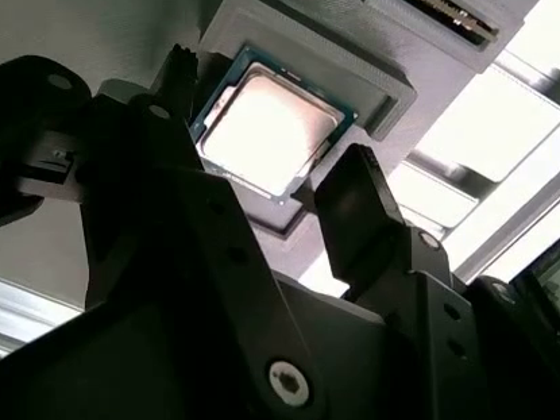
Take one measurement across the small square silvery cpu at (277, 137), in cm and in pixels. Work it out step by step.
Physical size ≈ 3.5 cm
Opposite edges: (212, 96), (314, 161)
Size in pixels = sqrt((314 - 212)^2 + (161 - 96)^2) = 121 px
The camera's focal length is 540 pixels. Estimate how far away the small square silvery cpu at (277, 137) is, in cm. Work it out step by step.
Depth = focal length * physical size / size in pixels = 540 * 3.5 / 121 = 15.6 cm
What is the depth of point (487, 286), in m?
0.112
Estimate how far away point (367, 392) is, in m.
0.077
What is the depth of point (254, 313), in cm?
7.0
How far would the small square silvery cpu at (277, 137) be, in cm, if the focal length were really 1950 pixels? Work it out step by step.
Depth = focal length * physical size / size in pixels = 1950 * 3.5 / 121 = 56.4 cm
